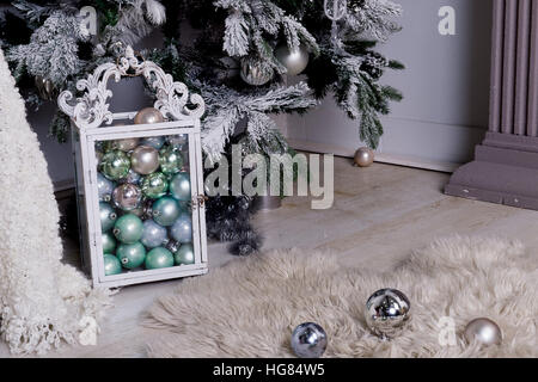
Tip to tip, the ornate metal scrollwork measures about 0.29 m.
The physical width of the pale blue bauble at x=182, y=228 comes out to 0.06 m.
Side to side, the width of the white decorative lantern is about 0.26 m.
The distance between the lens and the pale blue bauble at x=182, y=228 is 2.52 m.
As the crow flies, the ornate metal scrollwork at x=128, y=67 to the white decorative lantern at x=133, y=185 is 0.24 m.
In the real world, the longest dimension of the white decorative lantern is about 0.48 m.
